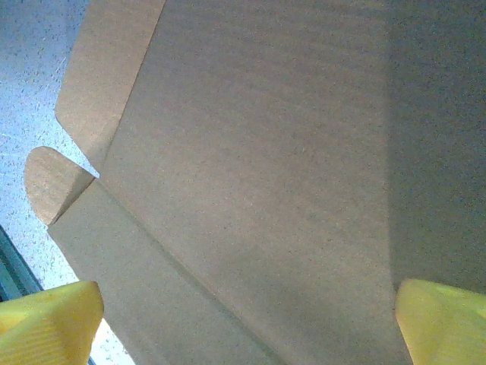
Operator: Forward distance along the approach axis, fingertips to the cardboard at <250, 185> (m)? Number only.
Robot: 0.050
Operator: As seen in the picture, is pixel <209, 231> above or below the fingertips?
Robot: above
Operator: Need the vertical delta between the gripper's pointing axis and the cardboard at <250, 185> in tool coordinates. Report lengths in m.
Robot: up: 0.014
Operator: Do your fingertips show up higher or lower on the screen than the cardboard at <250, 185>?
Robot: lower
